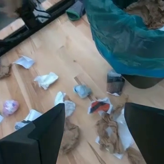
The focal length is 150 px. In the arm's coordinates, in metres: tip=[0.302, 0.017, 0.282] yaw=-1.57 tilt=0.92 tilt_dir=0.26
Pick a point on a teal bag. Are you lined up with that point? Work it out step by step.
Teal bag: at (153, 41)
Going straight down, the gripper lands at: (124, 148)
Offset right in the picture ≈ 0.070 m
Offset up in the picture ≈ 0.111 m
Picture right, in the arm's axes = (cos(yaw), sin(yaw)) = (cos(-1.57), sin(-1.57)) = (0.001, -1.000)
Picture up, in the arm's axes = (-sin(yaw), cos(yaw)) = (1.000, 0.001)
Move = offset right * picture right + offset up * picture up = 0.070 * (0.001, -1.000) + 0.111 * (1.000, 0.001) = (0.111, -0.070) m
Target = tip + move = (0.302, 0.017) + (0.111, -0.070) = (0.413, -0.053) m
Distance to move = sqrt(0.111^2 + (-0.070)^2) = 0.131 m
Lined up (within 0.02 m)? 0.131 >= 0.02, so no
